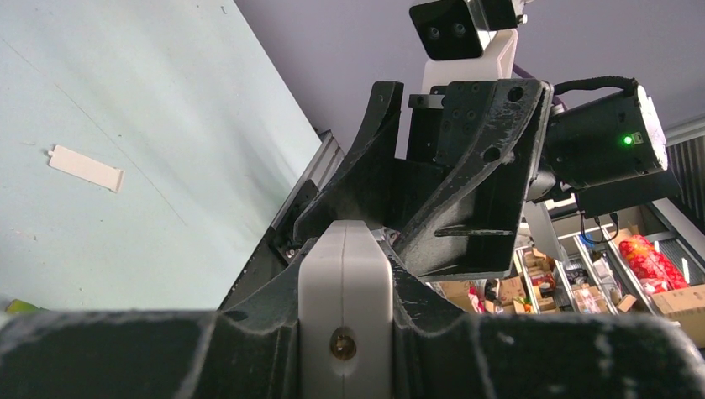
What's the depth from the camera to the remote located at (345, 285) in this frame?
7.1 centimetres
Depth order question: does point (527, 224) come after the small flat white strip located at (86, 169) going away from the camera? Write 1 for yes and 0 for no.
1
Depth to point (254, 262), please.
50.8 centimetres
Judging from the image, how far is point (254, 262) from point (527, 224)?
106.3 centimetres
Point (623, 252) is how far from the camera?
378.3 centimetres
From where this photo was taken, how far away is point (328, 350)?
7.0 centimetres
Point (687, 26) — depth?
63.1 centimetres
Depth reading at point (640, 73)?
68.0 centimetres
